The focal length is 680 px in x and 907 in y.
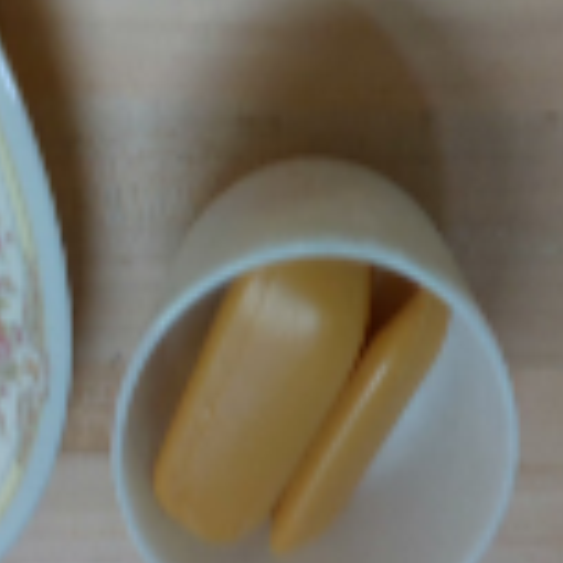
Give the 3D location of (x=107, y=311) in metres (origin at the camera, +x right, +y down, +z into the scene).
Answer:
(-0.055, 0.007, 0.218)

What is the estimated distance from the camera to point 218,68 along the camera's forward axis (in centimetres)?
18.0

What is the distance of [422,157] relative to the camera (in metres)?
0.191

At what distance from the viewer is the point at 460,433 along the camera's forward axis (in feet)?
0.679

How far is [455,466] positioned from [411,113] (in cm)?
8.2

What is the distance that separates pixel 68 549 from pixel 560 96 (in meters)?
0.218

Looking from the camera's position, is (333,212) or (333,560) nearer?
(333,212)

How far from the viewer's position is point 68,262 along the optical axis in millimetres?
209

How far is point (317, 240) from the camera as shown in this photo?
14.7cm

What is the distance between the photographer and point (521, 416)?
0.241 meters

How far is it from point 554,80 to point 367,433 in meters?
0.088

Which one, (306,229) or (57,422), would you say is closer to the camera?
(306,229)

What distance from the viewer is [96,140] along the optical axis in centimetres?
19.0

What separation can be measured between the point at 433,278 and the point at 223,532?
3.54 inches

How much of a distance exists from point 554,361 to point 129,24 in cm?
15.7

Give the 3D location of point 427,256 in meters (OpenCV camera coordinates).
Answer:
(0.034, -0.004, 0.157)

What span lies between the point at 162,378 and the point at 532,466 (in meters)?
0.142

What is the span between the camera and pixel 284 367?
0.172 meters

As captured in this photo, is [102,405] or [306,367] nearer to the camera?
[306,367]

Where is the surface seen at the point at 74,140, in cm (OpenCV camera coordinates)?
(-5.7, -2.9, 19.0)

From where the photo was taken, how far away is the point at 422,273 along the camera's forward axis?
15.2 centimetres
